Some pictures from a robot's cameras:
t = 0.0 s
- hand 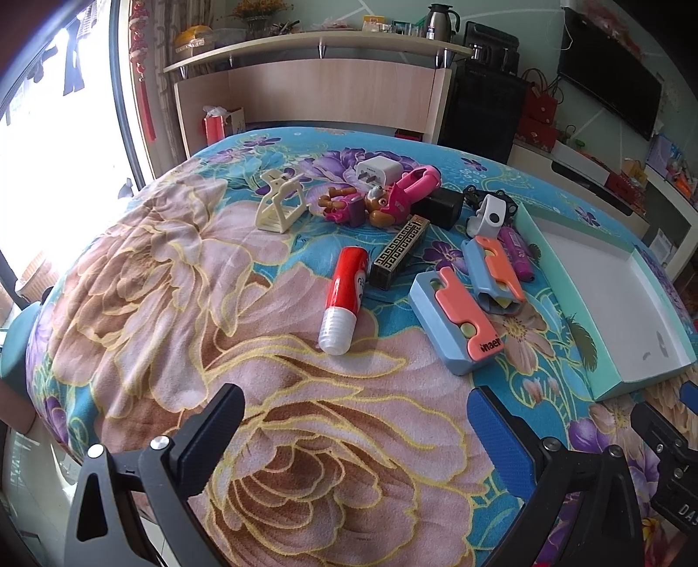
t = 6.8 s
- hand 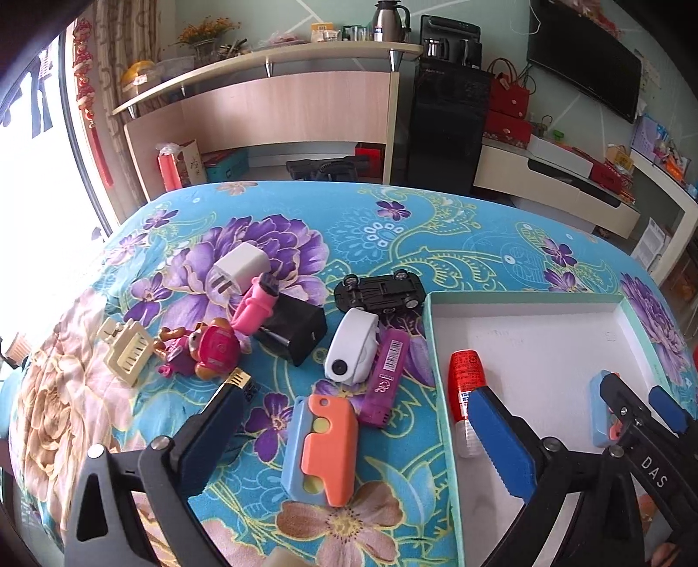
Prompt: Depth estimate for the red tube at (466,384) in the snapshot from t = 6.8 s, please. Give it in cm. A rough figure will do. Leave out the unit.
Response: 16

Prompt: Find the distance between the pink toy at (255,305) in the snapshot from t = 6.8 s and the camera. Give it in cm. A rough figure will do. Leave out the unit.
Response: 17

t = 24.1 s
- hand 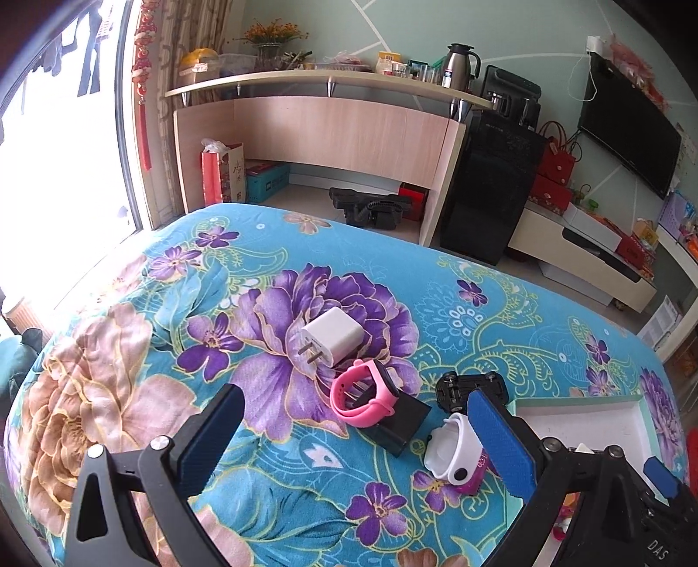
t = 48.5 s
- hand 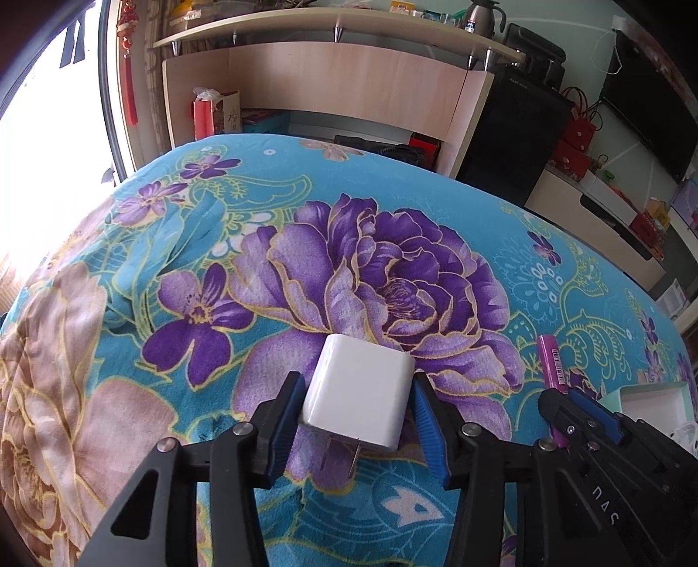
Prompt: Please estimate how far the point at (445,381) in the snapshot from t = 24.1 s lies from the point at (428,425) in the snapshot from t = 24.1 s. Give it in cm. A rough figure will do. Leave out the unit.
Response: 4

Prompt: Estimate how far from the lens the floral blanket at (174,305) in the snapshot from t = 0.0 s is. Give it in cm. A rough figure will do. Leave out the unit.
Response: 17

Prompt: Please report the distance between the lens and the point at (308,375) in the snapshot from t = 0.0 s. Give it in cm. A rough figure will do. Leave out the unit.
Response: 15

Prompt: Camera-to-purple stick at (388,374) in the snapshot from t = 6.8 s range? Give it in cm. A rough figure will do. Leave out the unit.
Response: 18

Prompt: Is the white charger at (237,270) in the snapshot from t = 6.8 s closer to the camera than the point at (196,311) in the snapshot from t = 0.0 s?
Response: Nope

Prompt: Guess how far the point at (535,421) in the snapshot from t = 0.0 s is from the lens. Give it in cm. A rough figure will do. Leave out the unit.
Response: 13

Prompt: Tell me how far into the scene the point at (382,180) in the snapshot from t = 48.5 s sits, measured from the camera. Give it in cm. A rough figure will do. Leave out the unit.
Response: 25

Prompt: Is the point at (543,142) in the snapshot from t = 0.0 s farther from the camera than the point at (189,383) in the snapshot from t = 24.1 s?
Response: Yep

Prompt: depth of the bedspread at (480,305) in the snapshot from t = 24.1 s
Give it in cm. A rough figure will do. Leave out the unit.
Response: 32

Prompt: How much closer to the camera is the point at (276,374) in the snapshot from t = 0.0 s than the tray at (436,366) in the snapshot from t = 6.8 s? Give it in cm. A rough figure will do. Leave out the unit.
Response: 2

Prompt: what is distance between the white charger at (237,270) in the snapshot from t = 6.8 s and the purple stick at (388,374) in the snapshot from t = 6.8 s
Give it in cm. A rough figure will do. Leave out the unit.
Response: 16

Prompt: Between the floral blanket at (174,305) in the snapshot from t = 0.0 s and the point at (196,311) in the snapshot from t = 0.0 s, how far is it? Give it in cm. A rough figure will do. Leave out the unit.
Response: 2

